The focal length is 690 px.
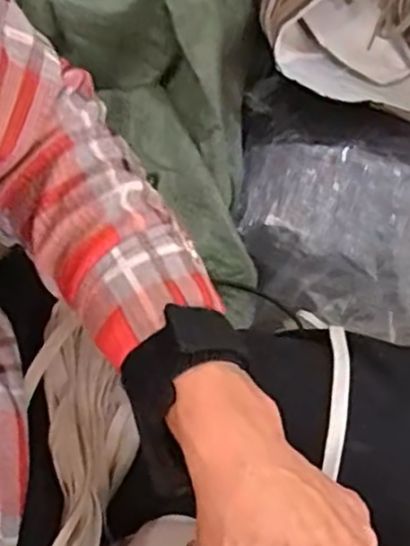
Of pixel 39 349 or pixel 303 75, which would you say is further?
pixel 303 75

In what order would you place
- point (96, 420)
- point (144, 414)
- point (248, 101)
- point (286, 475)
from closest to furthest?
point (286, 475) < point (144, 414) < point (96, 420) < point (248, 101)

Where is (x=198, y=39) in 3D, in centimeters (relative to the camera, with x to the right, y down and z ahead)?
(-0.5, -22.4, 71.4)

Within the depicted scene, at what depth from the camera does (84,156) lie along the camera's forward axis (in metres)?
0.317

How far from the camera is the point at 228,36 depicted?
76.5 cm

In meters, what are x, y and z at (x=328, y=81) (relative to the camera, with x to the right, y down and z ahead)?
(0.125, -0.190, 0.724)

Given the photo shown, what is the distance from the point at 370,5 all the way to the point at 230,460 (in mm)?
608

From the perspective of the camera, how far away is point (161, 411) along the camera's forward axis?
291 mm

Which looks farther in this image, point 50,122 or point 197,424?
point 50,122

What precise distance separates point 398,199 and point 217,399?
18.49 inches

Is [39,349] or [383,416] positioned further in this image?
[39,349]

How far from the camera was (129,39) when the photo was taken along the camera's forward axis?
761 mm

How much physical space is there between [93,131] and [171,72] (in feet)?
1.489

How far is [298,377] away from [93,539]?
0.147m

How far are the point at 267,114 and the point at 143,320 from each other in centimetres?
55.1

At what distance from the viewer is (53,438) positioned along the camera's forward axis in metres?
0.367

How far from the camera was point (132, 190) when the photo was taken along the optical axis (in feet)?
1.047

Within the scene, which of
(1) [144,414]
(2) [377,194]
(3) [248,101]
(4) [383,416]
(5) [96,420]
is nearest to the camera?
(1) [144,414]

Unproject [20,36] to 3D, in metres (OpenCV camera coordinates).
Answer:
(-0.077, -0.097, 0.310)

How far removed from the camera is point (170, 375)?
279 millimetres

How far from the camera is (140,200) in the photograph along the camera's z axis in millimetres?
319

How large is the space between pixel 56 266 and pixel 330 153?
1.484 feet

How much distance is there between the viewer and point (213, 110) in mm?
719
